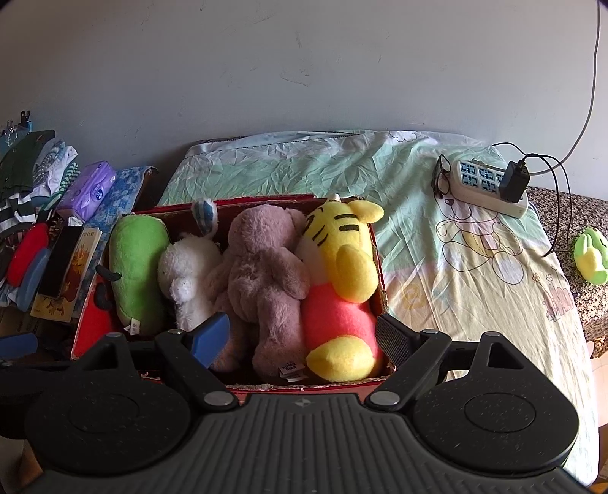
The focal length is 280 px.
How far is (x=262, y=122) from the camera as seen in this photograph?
1.988ft

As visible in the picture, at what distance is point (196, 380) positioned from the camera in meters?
0.062

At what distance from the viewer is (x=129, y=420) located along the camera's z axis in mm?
43

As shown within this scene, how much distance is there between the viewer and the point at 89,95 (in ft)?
1.640

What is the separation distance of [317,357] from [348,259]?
75 mm

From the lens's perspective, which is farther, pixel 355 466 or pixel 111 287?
pixel 111 287

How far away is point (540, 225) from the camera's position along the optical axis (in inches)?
16.67

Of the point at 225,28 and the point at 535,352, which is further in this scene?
the point at 225,28

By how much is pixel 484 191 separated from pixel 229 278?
1.496 feet

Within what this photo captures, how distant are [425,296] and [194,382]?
1.161ft

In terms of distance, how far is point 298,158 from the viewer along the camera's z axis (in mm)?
549

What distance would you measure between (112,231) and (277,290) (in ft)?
0.639

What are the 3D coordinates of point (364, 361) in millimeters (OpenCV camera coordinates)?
(42, 80, 183)

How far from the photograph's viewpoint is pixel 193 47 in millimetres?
453

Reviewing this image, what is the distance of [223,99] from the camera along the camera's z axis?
559 millimetres

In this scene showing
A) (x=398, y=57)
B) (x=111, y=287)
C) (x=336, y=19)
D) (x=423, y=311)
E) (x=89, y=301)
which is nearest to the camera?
(x=89, y=301)

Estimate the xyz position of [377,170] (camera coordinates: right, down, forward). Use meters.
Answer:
(0.140, -0.146, 0.516)

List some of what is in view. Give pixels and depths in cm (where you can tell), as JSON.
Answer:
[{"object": "patterned bedsheet", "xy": [437, 198], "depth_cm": 46.8}, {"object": "red box", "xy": [374, 243]}]
